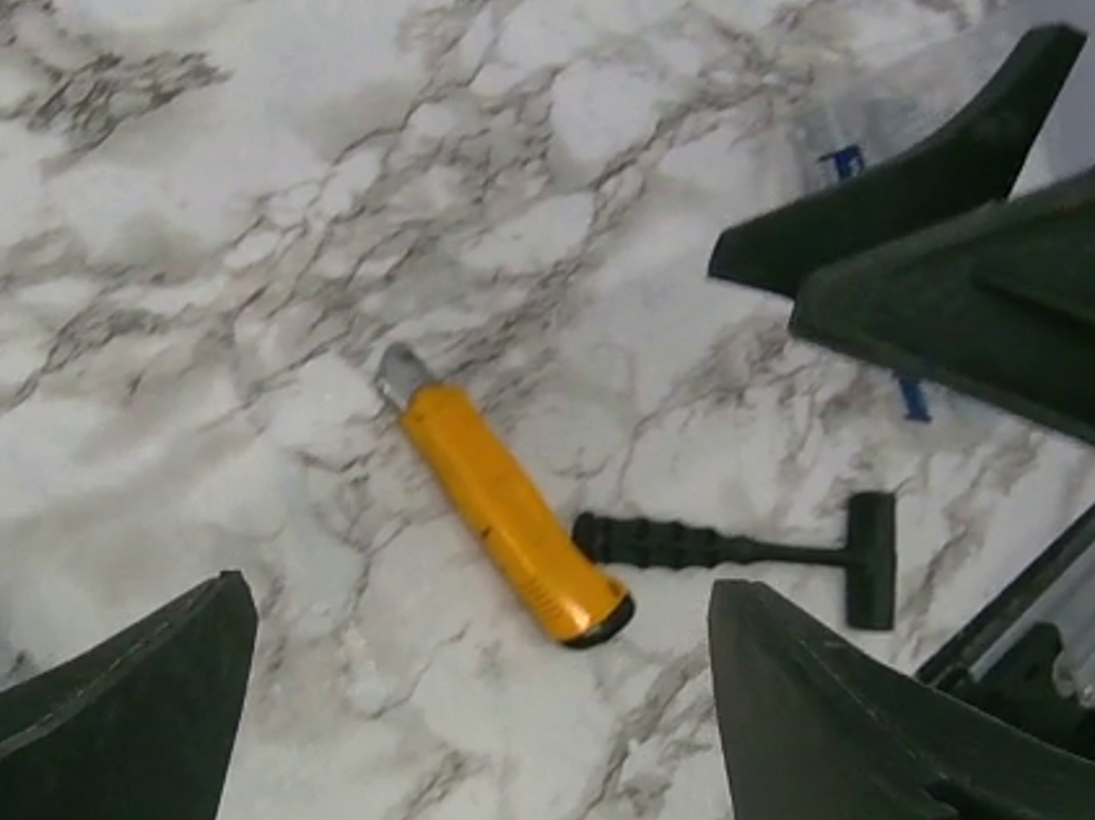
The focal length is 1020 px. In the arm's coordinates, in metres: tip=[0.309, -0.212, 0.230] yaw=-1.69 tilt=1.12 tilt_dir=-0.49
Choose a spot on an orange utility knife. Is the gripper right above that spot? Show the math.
Orange utility knife: at (572, 598)
Spot straight below the gripper: (109, 608)
Offset right in the image ≈ 0.166 m
Offset up in the image ≈ 0.004 m
Image right, in the arm's axes = (cos(yaw), sin(yaw)) = (cos(-1.69), sin(-1.69)) = (-0.119, -0.993)
Image up, in the arm's axes = (-sin(yaw), cos(yaw)) = (0.993, -0.119)
Move = offset right × image right + offset up × image up = 0.166 × (-0.119, -0.993) + 0.004 × (0.993, -0.119) = (-0.016, -0.165) m
Target = tip + move = (0.309, -0.212) + (-0.016, -0.165) = (0.293, -0.377) m
Distance to move = √((-0.016)² + (-0.165)²) = 0.166 m
Lined up (within 0.02 m)? 0.166 ≥ 0.02, so no
